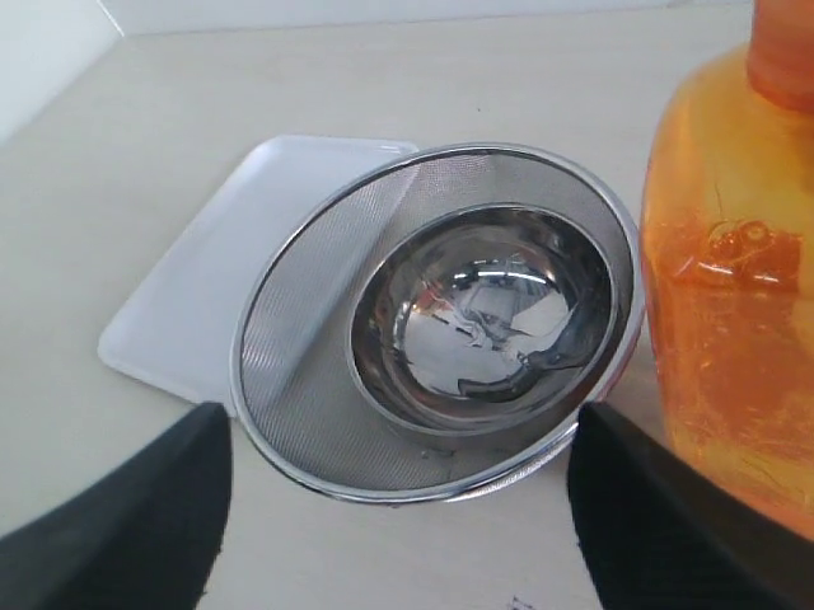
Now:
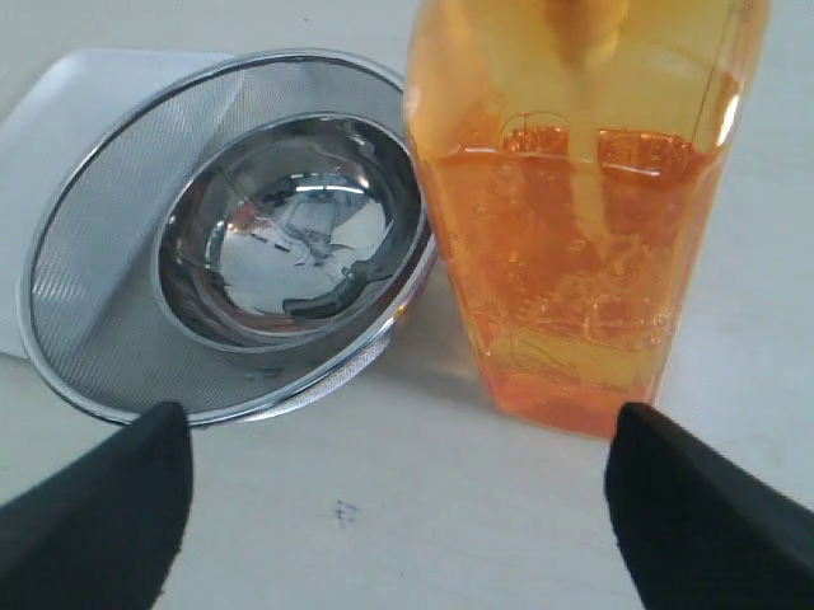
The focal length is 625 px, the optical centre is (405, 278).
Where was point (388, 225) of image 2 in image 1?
[568, 315]
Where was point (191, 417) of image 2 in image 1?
[376, 493]
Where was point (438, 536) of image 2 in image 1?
out of view
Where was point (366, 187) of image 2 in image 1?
[549, 277]
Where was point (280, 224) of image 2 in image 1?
[459, 306]
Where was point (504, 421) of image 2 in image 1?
hidden
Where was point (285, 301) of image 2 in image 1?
[460, 381]
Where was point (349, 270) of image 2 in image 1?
[524, 356]
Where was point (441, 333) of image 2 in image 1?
hidden
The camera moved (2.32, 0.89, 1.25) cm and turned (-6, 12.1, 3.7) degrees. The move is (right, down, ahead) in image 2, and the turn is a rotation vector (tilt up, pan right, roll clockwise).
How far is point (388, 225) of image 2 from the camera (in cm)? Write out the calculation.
Match in image 1: (568, 315)
Lens distortion: small
With the camera's turn undone = (568, 315) rotated by (6, -12.1, -3.7) degrees = (432, 243)
Shift in x = 432 - 388 = 44 px
Pixels from centre = 432 - 405 = 27 px
Depth = (focal length * move right - pixels from centre * move ahead) / shift = (625 * 2.32 - 27 * 1.25) / 44 = (1450 - 33.75) / 44 = 1416.25 / 44 = 32.2 cm
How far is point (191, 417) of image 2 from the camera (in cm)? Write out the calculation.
Match in image 1: (376, 493)
Lens distortion: small
With the camera's turn undone = (376, 493) rotated by (6, -12.1, -3.7) degrees = (255, 433)
Shift in x = 255 - 191 = 64 px
Pixels from centre = 255 - 405 = -150 px
Depth = (focal length * move right - pixels from centre * move ahead) / shift = (625 * 2.32 - (-150) * 1.25) / 64 = (1450 - (-187.5)) / 64 = 1637.5 / 64 = 25.6 cm
